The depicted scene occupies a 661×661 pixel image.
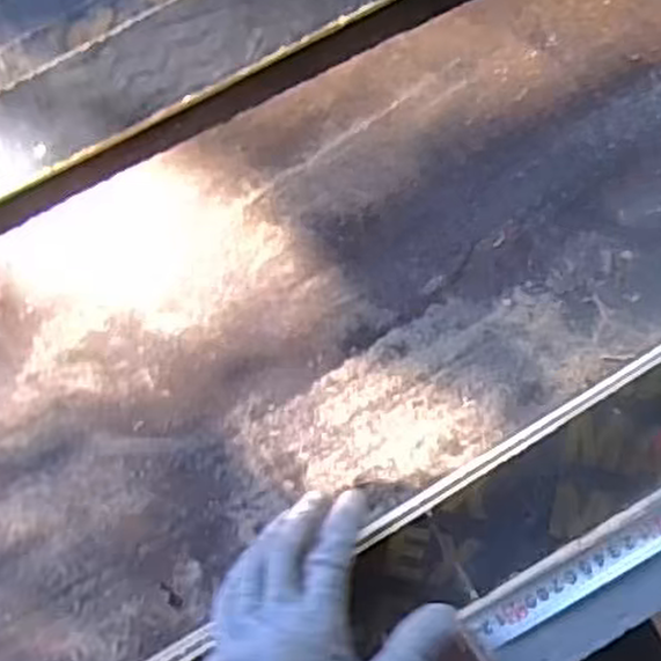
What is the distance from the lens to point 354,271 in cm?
58.0

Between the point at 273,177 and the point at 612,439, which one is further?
the point at 273,177

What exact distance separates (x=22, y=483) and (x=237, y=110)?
306 millimetres

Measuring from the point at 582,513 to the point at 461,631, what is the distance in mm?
100

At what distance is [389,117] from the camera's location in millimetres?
557

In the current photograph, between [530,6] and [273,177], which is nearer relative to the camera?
[530,6]

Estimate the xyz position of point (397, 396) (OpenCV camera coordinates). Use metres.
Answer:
(0.047, 0.043, 0.585)

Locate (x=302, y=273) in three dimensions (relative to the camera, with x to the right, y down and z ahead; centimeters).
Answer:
(-1.7, -3.9, 59.0)

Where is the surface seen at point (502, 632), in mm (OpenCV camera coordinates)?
(105, 179, 525)

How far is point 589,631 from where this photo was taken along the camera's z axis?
1.677 feet

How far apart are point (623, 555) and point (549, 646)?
7.2 cm

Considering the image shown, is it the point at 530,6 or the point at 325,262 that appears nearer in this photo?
the point at 530,6

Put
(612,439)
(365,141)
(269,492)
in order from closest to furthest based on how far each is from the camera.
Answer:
(612,439)
(365,141)
(269,492)

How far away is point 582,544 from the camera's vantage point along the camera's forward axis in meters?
0.51

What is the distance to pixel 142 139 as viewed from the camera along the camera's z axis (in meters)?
0.60

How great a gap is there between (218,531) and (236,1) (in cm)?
35.6

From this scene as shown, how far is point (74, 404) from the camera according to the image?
2.120 ft

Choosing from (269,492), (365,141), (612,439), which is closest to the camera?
(612,439)

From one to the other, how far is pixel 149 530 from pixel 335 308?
0.21m

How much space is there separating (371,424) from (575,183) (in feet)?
0.69

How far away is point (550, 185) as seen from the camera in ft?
1.75

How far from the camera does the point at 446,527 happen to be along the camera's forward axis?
1.785ft

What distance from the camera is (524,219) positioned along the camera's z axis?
54.2 centimetres
